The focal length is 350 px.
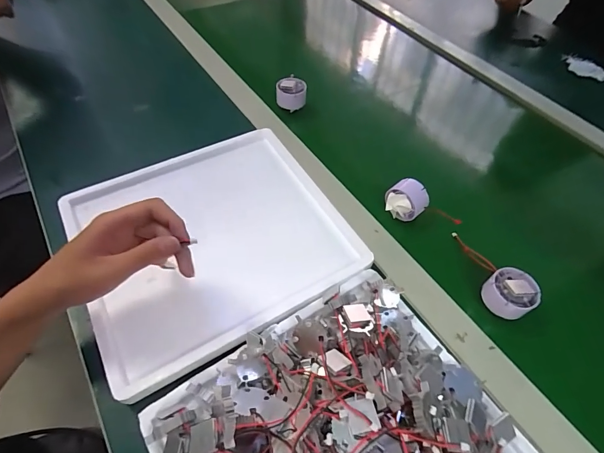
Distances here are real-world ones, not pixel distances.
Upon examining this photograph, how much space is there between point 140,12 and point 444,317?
84.8 cm

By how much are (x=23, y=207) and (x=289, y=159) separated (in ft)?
1.641

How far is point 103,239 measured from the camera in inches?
10.68

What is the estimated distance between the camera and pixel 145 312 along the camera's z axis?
1.145 feet

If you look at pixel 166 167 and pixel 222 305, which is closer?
pixel 222 305

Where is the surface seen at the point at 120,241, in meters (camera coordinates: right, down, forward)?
(-0.142, 0.011, 0.278)

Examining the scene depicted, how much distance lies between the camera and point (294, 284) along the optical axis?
376mm

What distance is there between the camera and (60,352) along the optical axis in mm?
938

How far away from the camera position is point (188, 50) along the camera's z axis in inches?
26.15

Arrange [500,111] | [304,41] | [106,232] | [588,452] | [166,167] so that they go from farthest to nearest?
1. [500,111]
2. [304,41]
3. [166,167]
4. [588,452]
5. [106,232]

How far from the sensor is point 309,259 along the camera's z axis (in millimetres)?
397

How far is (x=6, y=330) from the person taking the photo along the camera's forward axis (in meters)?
0.274

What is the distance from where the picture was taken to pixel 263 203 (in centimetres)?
44.7

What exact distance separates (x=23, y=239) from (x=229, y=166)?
431 mm

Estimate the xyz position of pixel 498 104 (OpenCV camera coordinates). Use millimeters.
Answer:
(1165, -725, 2082)

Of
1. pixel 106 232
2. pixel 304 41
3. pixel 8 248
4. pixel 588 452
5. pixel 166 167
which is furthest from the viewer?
pixel 304 41

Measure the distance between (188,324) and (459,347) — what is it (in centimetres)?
26.8

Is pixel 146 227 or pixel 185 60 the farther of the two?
pixel 185 60

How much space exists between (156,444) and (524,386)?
32.9 centimetres

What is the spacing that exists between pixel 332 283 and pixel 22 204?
0.590m

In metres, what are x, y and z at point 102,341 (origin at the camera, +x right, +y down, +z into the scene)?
(-0.183, 0.105, 0.327)

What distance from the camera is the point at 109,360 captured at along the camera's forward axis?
31.9 cm

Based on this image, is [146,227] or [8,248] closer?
[146,227]
